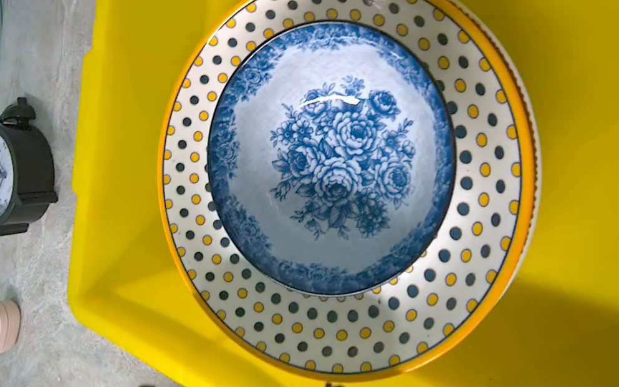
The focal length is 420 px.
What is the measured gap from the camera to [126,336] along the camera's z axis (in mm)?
242

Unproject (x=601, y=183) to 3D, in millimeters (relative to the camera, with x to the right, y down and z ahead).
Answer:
(138, -6, 232)

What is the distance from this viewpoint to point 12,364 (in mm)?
465

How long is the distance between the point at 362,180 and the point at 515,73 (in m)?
0.082

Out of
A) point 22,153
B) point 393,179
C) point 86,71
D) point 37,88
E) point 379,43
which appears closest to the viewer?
point 379,43

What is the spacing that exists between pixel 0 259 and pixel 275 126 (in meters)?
0.442

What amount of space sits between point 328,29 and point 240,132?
67 mm

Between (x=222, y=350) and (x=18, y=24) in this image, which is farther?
(x=18, y=24)

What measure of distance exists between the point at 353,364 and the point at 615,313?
12.6 centimetres

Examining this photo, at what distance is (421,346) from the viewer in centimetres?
21.8

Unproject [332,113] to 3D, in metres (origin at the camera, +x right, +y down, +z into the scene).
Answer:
(0.011, -0.041, 0.234)

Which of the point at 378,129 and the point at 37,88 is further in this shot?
the point at 37,88

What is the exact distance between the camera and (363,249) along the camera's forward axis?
0.705ft

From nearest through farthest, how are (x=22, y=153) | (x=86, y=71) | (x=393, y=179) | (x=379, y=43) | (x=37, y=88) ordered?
1. (x=379, y=43)
2. (x=393, y=179)
3. (x=86, y=71)
4. (x=22, y=153)
5. (x=37, y=88)

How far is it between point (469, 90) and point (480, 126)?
0.017 metres

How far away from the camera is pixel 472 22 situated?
200 millimetres

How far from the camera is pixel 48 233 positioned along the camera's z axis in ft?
1.391

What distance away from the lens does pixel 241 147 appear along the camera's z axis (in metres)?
0.226

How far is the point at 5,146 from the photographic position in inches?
15.47

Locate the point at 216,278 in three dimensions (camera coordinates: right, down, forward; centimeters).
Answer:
(-6.0, 5.0, 26.6)

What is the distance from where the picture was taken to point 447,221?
0.762 ft

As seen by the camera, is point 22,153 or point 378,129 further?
point 22,153

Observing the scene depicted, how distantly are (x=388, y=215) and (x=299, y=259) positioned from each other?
49 mm
